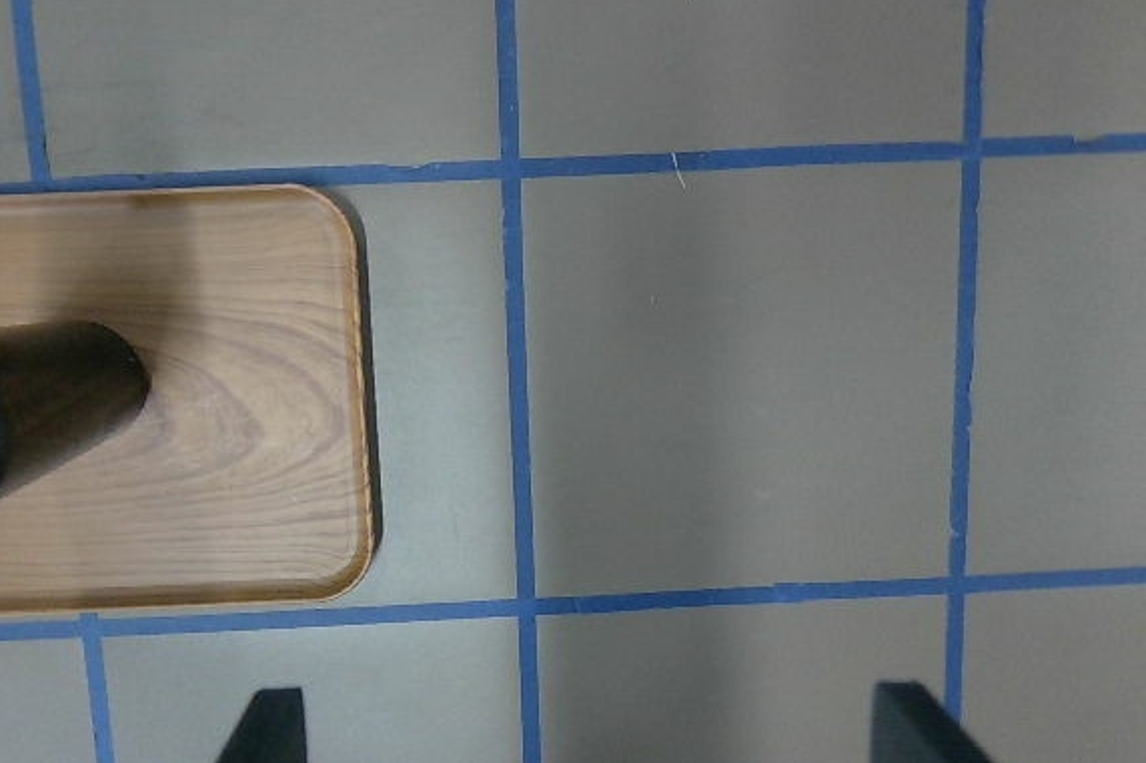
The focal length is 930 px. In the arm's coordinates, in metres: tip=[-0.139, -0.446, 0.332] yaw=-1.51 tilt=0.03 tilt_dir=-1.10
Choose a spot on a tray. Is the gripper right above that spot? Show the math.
Tray: at (231, 497)
Spot straight below the gripper: (520, 417)
Offset right in the picture: about -0.158 m
Offset up in the picture: about -0.040 m
Picture right, in the arm's axes = (cos(yaw), sin(yaw)) = (cos(-1.51), sin(-1.51)) = (0.061, -0.998)
Picture up, in the arm's axes = (-sin(yaw), cos(yaw)) = (0.998, 0.061)
Move = offset right * picture right + offset up * picture up = -0.158 * (0.061, -0.998) + (-0.040) * (0.998, 0.061) = (-0.050, 0.155) m
New position = tip + move = (-0.139, -0.446) + (-0.050, 0.155) = (-0.189, -0.291) m
Distance to move = sqrt((-0.050)^2 + 0.155^2) = 0.163 m
Lined up (within 0.02 m)? 0.163 >= 0.02, so no
